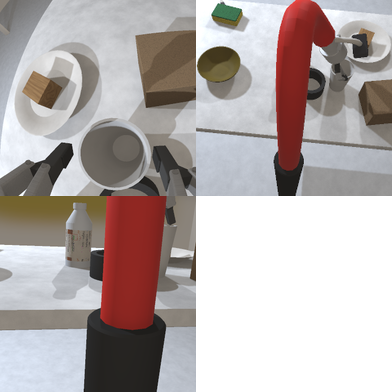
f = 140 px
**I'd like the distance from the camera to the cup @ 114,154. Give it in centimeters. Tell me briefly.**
About 22.9 cm.

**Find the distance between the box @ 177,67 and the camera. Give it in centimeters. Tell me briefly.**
It's 15.4 cm away.

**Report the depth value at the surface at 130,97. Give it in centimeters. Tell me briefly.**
Around 25.3 cm.

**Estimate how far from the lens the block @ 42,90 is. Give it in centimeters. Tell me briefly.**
About 26.3 cm from the camera.

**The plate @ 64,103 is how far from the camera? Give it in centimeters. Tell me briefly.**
29.0 cm.

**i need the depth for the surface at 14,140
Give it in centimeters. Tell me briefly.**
The depth is 32.0 cm.

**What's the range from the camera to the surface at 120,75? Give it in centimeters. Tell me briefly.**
That's 27.3 cm.

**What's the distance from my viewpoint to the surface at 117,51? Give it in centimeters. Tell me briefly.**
Approximately 29.2 cm.

